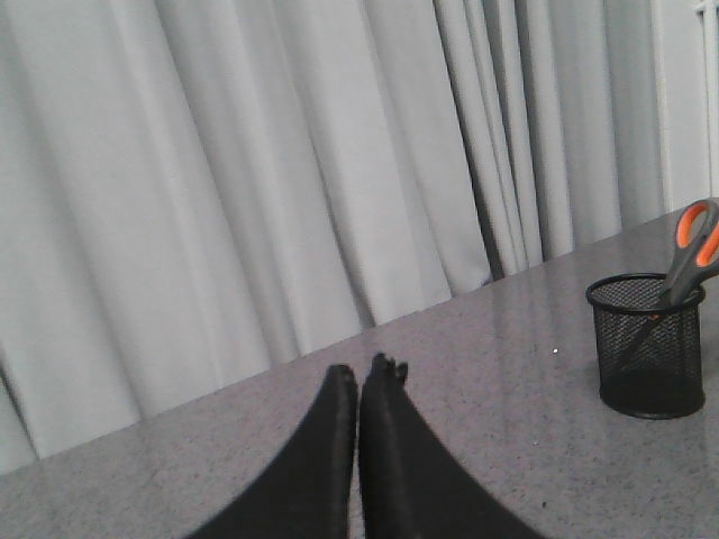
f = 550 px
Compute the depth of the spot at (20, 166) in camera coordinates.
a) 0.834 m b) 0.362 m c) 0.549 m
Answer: c
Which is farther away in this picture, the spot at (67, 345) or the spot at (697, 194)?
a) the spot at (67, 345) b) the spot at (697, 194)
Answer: b
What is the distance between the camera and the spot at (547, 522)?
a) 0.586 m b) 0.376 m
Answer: b
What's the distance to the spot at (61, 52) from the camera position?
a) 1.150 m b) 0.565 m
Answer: b
